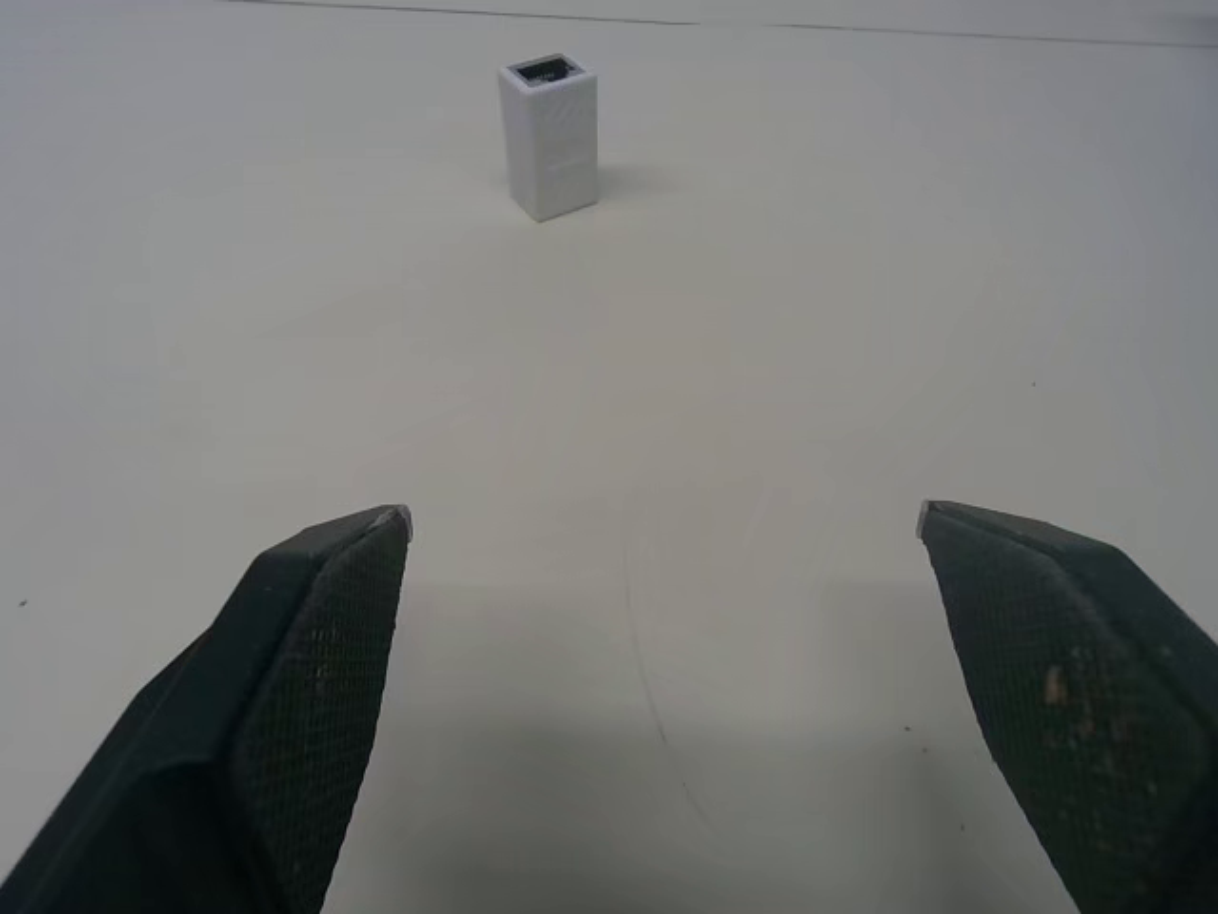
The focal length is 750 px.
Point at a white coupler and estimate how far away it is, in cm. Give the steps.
Pixel: (550, 134)
Endpoints: (547, 56), (550, 218)
Size in the image = sqrt((550 - 547)^2 + (218 - 56)^2) = 162 px
Real size: about 4.0 cm
Depth = focal length * real size / size in the image = 750 * 4.0 / 162 = 18.5 cm
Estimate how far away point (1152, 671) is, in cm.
6.0
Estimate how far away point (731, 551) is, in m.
0.136
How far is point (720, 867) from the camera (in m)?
0.103
